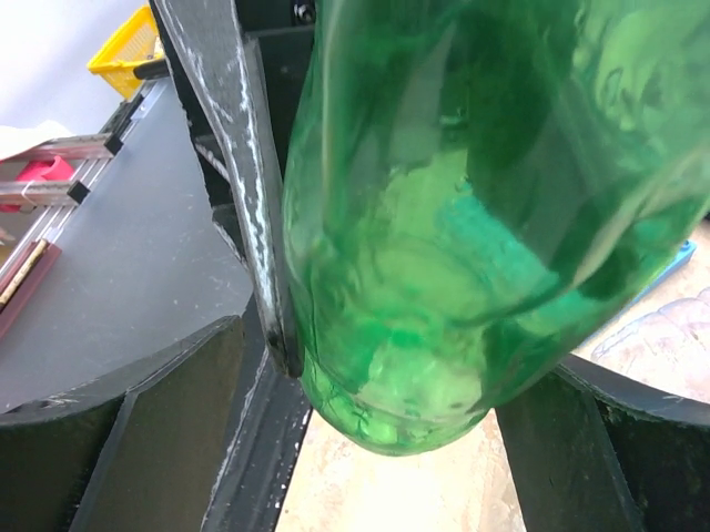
For the point at (222, 187) versus the point at (670, 415), closer to the camera is the point at (670, 415).
Relative to the camera, the point at (85, 335) is deeper than the point at (366, 302) by 45.6 centimetres.
Of the point at (175, 257) and the point at (205, 380), the one nearer the lens is the point at (205, 380).
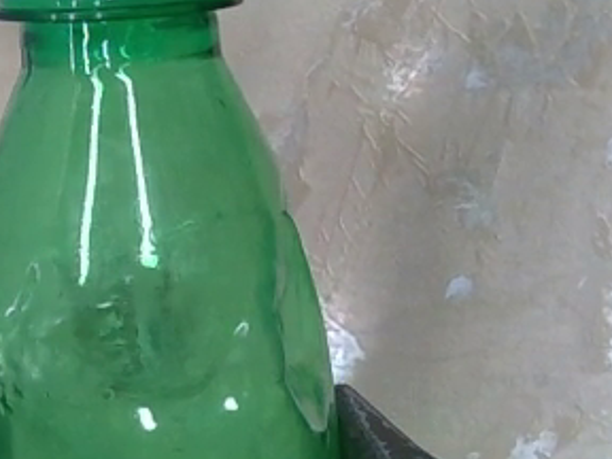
Relative to the camera, the point at (300, 217) is deeper than the point at (321, 400) by 19.3 centimetres.
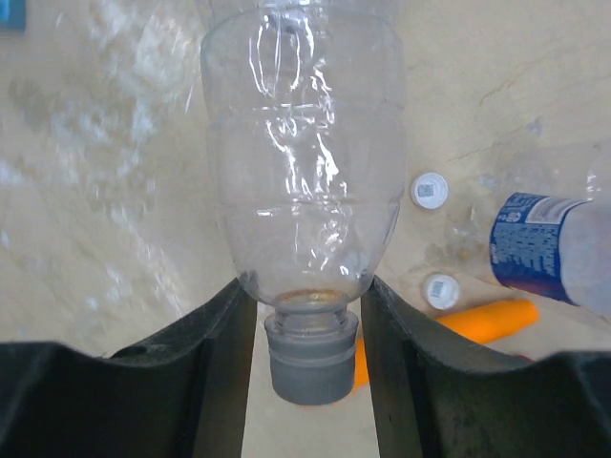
Relative to the camera, the point at (533, 170) is deeper than the point at (164, 260) by 4.9 centimetres.
